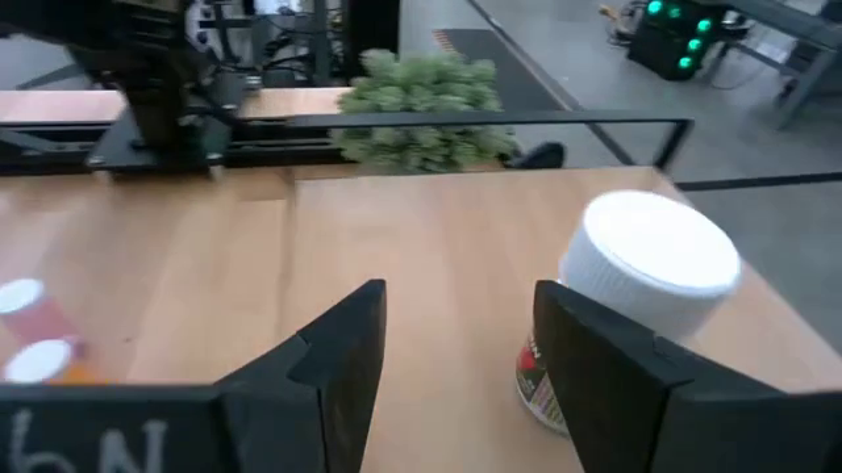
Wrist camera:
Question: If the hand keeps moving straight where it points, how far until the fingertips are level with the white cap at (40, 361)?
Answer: In the gripper's forward direction, the gap from the tips to the white cap at (40, 361) measures 8.4 centimeters.

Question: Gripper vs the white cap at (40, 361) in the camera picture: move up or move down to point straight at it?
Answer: To line up on the white cap at (40, 361), the camera view shows the gripper should go down.

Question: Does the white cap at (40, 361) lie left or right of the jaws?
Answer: For alignment with the white cap at (40, 361), the direction of travel is left.

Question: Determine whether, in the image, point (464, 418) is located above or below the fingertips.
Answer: Point (464, 418) appears below the fingertips in the image.

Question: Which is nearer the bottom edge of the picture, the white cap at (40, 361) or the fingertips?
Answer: The white cap at (40, 361) is closer to the bottom edge than the fingertips.

